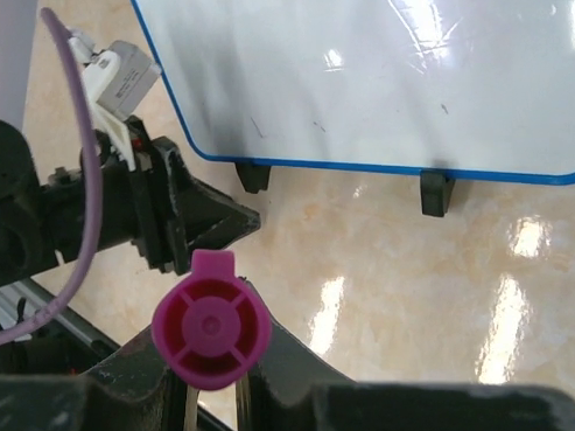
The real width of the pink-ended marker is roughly 1.9 cm.
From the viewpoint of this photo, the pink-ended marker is 7.3 cm away.
